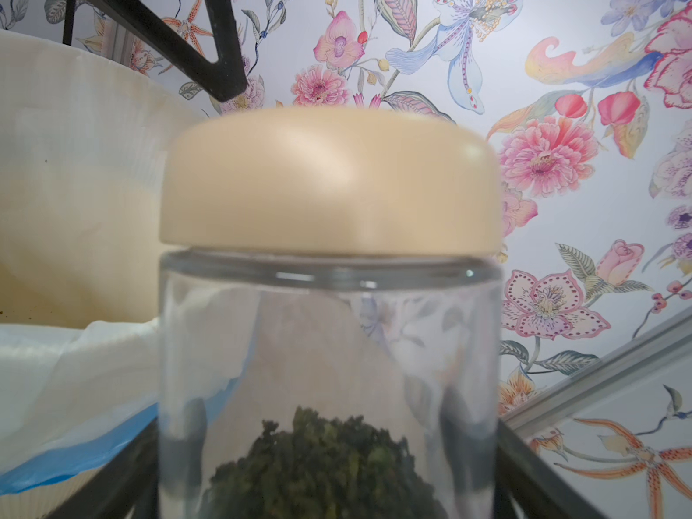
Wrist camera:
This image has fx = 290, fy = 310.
I'd like the distance from the camera to the spot at (559, 277). (in mm)
Answer: 551
the depth at the spot at (30, 381)? (in mm)
Answer: 92
Tell me if the spot at (576, 261) is nearer to the camera than 300 mm. True or false?
Answer: False.
closer one? the spot at (562, 295) / the spot at (548, 42)
Answer: spot at (548, 42)
Tell me how far into the scene the spot at (439, 31) sits, measured from the camera. (in mm)
Answer: 494
